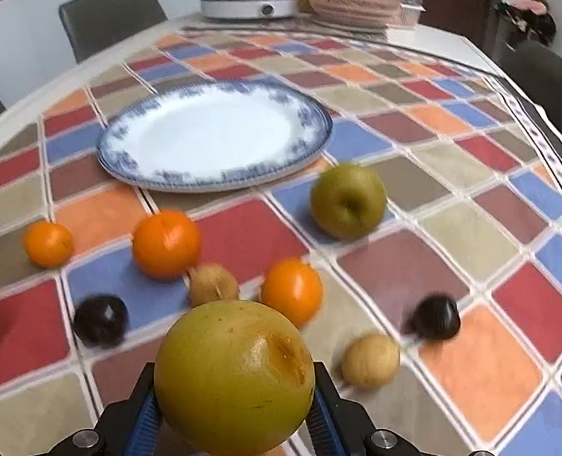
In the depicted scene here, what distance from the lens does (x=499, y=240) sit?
0.798 ft

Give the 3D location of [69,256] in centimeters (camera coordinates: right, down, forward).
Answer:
(-13.6, 1.5, 20.3)

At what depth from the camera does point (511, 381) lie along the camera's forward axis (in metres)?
0.16

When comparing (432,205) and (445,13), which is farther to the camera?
(445,13)

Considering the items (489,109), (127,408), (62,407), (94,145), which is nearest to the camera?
(127,408)

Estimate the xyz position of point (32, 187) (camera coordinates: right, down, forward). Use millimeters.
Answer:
(-225, -45, 272)

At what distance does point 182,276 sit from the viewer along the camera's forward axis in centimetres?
20.4

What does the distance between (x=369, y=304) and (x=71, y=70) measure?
2.163ft

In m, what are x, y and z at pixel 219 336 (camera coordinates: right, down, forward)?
(-0.015, 0.028, 0.087)

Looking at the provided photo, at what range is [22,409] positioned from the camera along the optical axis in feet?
0.43

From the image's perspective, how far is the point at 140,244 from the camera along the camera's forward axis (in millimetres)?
185

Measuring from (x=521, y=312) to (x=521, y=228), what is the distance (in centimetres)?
9.6

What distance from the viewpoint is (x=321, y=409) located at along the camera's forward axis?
88 mm

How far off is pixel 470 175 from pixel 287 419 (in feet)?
0.99

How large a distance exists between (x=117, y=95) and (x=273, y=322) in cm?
44.0

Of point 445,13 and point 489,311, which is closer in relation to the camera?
point 489,311

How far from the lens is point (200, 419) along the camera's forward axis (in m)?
0.08

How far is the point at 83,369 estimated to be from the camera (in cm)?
15.5

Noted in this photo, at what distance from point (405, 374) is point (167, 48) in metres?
0.65

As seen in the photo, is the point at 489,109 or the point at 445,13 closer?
the point at 489,109

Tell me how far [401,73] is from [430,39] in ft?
1.51

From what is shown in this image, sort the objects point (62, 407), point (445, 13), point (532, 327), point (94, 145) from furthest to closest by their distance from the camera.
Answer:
1. point (445, 13)
2. point (94, 145)
3. point (532, 327)
4. point (62, 407)

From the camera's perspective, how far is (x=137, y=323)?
17.8cm
